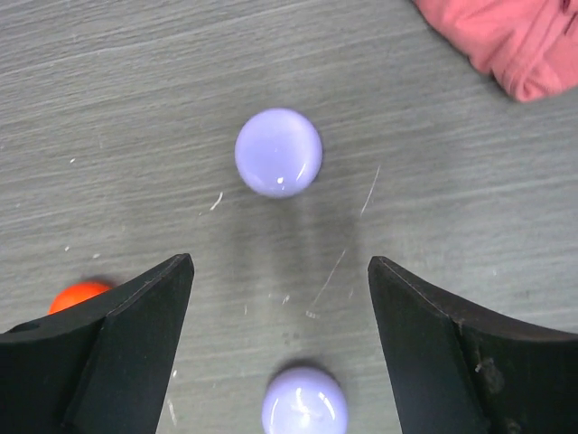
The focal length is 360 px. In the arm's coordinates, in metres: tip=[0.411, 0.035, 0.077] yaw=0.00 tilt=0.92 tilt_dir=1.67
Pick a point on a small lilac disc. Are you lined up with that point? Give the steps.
Small lilac disc: pixel (277, 146)
Spot straight below the gripper: (294, 255)
Offset right in the picture ≈ -0.006 m
Offset up in the picture ≈ 0.059 m
Picture right, in the arm's axes = (cos(yaw), sin(yaw)) = (cos(0.00), sin(0.00)) = (1.000, 0.000)
Picture up, in the arm's axes = (-sin(yaw), cos(yaw)) = (0.000, 1.000)
Move = offset right × picture right + offset up × picture up = -0.006 × (1.000, 0.000) + 0.059 × (0.000, 1.000) = (-0.006, 0.059) m
Goal = tip + move = (0.411, 0.035) + (-0.006, 0.059) = (0.405, 0.094) m
Distance to move = √((-0.006)² + 0.059²) = 0.059 m
Lined up (within 0.02 m)? 0.059 ≥ 0.02, so no
